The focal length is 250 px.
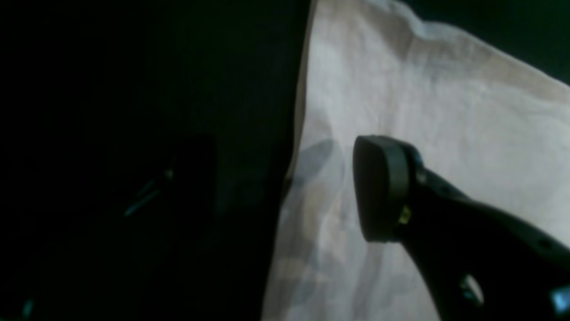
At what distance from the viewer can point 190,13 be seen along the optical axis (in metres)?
0.105

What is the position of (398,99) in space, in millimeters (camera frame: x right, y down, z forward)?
(60, -32, 130)

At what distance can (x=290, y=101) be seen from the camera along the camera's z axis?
11.8cm

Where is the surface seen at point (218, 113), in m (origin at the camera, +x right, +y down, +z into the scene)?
(-0.030, -0.021, 0.112)

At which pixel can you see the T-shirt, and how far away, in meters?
(450, 133), 0.139 meters

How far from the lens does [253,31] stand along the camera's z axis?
111mm

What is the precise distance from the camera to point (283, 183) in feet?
0.400

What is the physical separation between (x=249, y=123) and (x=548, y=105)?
0.188 m

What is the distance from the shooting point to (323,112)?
122 mm

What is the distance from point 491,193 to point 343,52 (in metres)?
0.127

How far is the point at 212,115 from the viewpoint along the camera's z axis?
4.39 inches

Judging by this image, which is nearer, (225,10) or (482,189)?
(225,10)

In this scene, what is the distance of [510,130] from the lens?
148 millimetres

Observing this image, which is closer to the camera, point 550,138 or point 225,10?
point 225,10

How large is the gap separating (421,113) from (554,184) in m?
0.118

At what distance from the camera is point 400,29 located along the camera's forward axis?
0.126 metres

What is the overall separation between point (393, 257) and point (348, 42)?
11.9 centimetres
